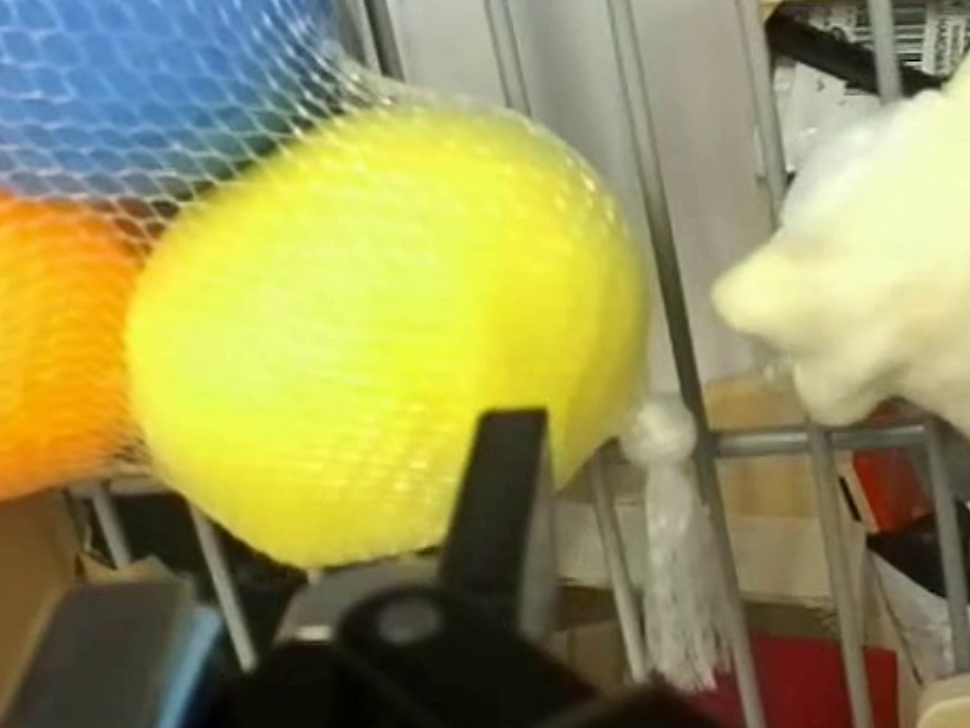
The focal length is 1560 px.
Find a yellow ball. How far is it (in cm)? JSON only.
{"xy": [395, 287], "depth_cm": 21.5}
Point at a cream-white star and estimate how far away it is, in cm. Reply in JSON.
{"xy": [915, 287], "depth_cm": 21.7}
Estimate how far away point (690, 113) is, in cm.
67.3
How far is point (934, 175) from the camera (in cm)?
21.6
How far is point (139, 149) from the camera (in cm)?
21.1
